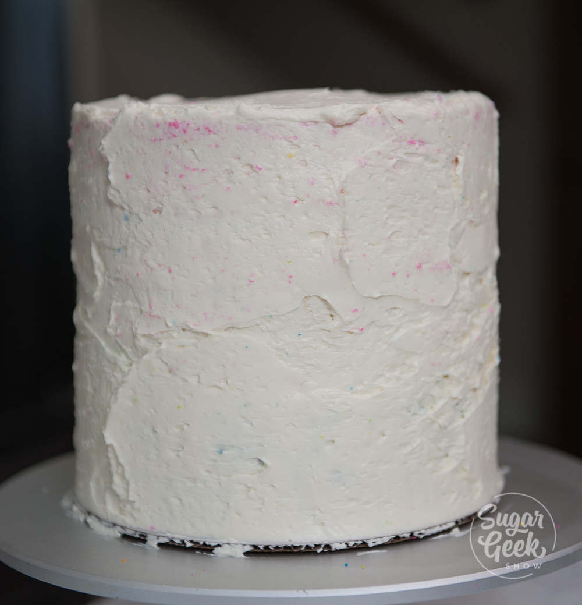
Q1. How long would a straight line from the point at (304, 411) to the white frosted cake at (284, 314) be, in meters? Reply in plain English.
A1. Straight-line distance, the point at (304, 411) to the white frosted cake at (284, 314): 0.036 m.

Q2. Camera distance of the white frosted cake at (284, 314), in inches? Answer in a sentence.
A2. The white frosted cake at (284, 314) is at a depth of 18.8 in.

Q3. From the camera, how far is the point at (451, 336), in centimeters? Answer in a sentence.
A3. The z-distance from the camera to the point at (451, 336) is 50.2 cm.

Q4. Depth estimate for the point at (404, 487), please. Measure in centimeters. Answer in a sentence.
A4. The camera is separated from the point at (404, 487) by 49.7 cm.

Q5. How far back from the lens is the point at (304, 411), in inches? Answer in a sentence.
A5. The distance between the lens and the point at (304, 411) is 19.0 in.

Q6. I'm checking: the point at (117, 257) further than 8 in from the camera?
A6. Yes

